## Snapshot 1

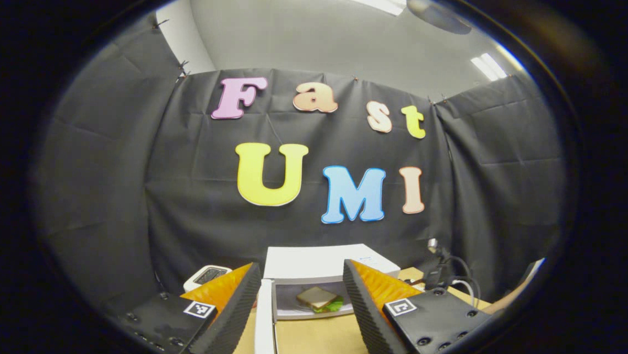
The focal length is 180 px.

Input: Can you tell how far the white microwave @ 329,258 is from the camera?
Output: 0.553 m
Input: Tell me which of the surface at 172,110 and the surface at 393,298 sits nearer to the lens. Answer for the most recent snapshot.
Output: the surface at 393,298
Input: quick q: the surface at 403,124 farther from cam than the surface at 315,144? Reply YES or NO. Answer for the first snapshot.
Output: YES
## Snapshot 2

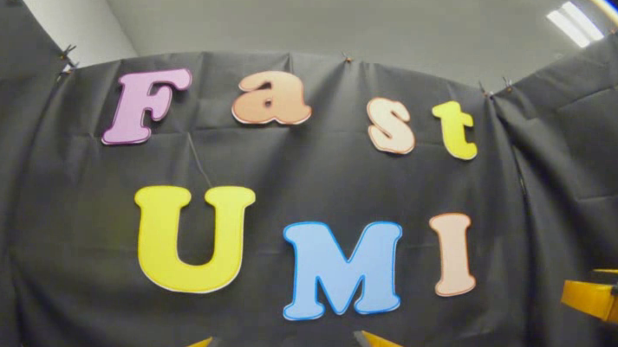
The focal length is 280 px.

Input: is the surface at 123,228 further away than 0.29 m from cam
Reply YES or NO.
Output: YES
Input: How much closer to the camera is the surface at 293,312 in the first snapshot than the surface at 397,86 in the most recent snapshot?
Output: 0.605 m
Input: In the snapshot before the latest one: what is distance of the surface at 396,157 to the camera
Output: 0.989 m
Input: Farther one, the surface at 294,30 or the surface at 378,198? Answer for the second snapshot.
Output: the surface at 294,30
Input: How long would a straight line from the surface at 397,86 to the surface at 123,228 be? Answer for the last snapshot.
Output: 1.143 m
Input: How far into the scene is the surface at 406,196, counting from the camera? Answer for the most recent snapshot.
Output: 0.858 m
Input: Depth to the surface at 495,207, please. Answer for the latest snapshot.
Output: 0.912 m
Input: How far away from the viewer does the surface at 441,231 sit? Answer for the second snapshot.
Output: 0.834 m
